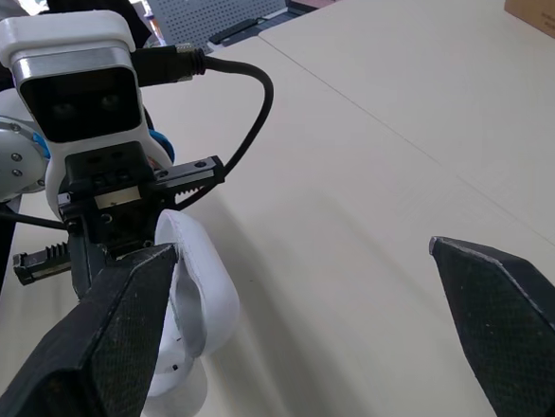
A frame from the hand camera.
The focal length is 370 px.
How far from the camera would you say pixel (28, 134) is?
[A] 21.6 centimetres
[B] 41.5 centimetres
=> [A] 21.6 centimetres
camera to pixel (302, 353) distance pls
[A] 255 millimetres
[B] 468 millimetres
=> [A] 255 millimetres
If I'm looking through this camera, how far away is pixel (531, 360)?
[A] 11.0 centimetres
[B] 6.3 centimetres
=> [B] 6.3 centimetres
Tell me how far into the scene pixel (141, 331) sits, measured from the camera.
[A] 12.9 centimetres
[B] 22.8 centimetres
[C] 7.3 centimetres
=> [C] 7.3 centimetres
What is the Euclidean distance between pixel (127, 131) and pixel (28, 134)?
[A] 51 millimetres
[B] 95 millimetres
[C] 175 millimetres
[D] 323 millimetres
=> [B] 95 millimetres
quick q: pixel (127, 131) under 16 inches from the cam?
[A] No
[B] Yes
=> [B] Yes
